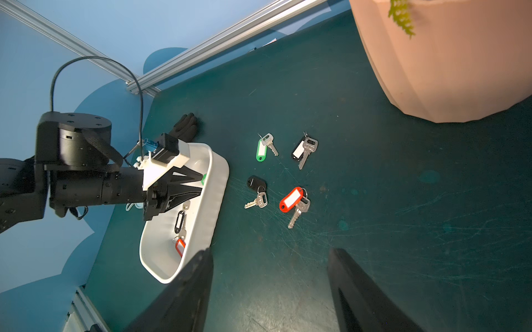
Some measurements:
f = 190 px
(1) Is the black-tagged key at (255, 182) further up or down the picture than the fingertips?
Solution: up
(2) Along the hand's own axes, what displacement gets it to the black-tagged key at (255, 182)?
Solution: 2.6 centimeters left, 11.3 centimeters down, 24.4 centimeters forward
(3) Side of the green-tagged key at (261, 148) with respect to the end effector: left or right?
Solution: left
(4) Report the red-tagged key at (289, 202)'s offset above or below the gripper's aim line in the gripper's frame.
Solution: 11.1 centimeters down
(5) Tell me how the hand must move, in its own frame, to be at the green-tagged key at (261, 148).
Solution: 1.6 centimeters left, 6.4 centimeters down, 29.1 centimeters forward
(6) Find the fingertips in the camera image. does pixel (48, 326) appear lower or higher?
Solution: lower
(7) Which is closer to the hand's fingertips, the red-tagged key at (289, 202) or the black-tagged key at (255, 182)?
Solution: the red-tagged key
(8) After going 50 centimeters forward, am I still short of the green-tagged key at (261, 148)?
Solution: no
